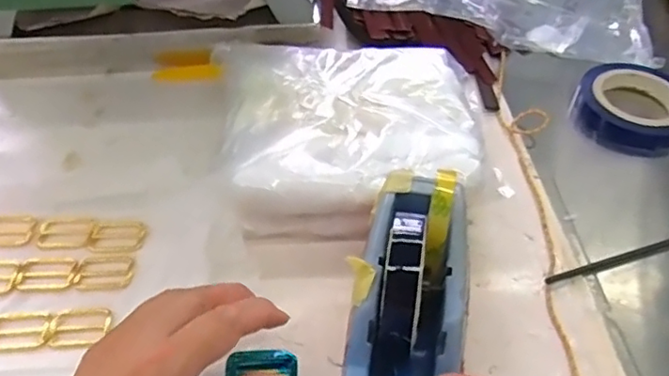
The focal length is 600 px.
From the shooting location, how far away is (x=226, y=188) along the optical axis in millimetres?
474

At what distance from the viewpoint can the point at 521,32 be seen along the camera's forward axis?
698 millimetres

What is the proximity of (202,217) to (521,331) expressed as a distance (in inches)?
10.36

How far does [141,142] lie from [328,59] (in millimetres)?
201

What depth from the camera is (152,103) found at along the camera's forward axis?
63.1cm

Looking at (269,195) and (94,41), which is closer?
(269,195)

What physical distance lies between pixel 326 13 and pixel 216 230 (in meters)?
0.326

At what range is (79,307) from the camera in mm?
468

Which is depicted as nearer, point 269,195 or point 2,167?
point 269,195

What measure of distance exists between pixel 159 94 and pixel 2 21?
0.178 meters

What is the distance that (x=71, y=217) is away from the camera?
20.77 inches

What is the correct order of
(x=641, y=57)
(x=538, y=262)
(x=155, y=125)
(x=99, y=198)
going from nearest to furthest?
(x=538, y=262), (x=99, y=198), (x=155, y=125), (x=641, y=57)

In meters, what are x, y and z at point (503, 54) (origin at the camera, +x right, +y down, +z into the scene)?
(0.191, -0.152, 0.676)

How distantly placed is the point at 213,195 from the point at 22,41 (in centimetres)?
33.4

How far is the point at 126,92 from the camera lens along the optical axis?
65.3 centimetres

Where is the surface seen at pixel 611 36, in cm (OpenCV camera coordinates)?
(32.3, -17.7, 69.7)

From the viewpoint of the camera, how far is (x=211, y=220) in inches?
18.71

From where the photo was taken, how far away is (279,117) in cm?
53.0

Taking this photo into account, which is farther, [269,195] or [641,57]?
[641,57]

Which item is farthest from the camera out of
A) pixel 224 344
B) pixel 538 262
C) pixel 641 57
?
pixel 641 57

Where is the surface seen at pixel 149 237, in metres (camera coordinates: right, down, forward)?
(-0.159, 0.042, 0.513)

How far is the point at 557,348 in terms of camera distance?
1.444ft

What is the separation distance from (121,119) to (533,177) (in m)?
0.419
